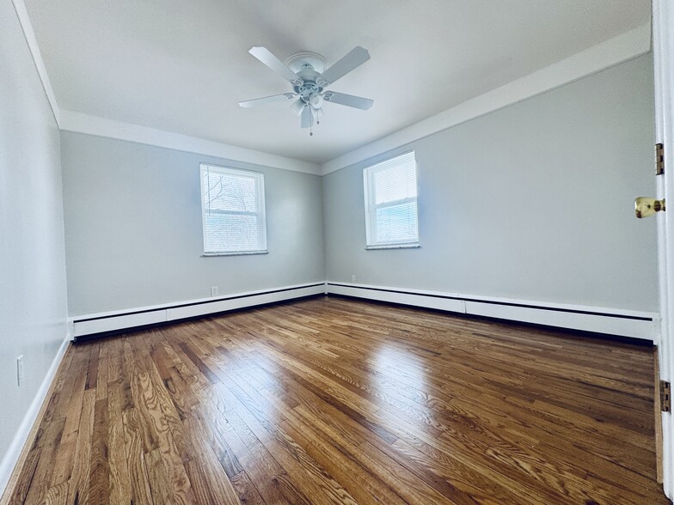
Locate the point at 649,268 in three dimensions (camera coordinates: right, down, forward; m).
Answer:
(2.52, 0.13, 2.08)

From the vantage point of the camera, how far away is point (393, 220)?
158 inches

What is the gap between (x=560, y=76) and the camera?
2.40 meters

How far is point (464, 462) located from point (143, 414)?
166 centimetres

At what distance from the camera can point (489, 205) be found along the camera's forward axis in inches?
116

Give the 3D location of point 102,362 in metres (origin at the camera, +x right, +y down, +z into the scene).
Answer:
(-2.05, 0.96, 2.25)

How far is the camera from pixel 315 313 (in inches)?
146

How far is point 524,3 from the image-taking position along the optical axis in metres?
1.80

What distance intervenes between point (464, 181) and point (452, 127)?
2.33 ft

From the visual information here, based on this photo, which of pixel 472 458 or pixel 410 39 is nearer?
pixel 472 458

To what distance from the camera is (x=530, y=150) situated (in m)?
2.62

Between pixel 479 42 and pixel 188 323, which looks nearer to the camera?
pixel 479 42

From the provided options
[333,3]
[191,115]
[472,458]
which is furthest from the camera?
[191,115]

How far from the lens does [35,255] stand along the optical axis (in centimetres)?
172

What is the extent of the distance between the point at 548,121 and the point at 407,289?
96.4 inches

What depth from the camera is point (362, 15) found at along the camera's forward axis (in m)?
1.83

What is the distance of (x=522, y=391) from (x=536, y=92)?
2.76 m

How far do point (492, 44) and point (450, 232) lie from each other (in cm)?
187

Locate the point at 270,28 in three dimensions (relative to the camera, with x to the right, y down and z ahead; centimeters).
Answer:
(-49, -165, 190)

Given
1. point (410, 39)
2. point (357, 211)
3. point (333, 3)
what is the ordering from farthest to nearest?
1. point (357, 211)
2. point (410, 39)
3. point (333, 3)

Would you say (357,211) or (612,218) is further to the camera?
(357,211)

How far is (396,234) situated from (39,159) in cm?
380

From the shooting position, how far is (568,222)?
243 cm
